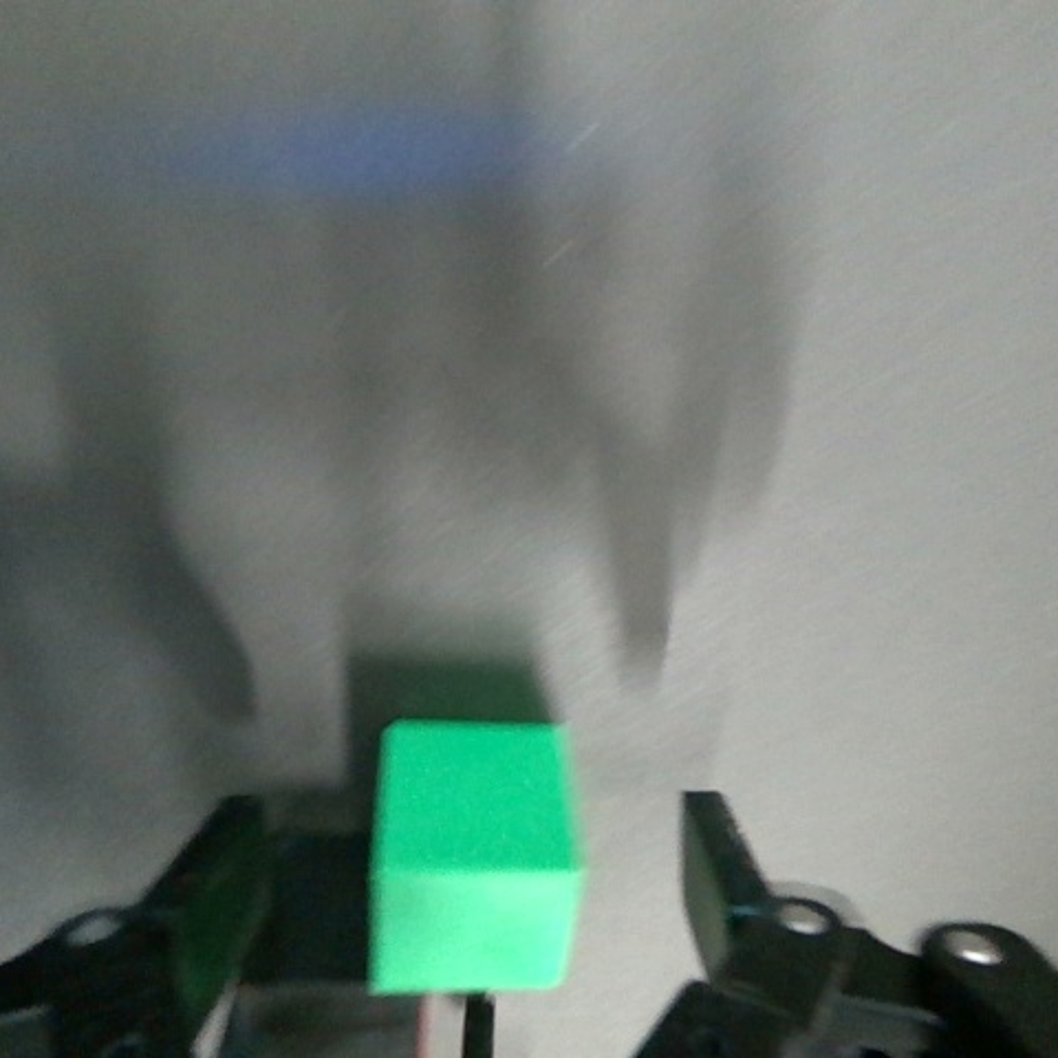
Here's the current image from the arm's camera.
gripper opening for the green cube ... 33 mm
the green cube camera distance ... 136 mm
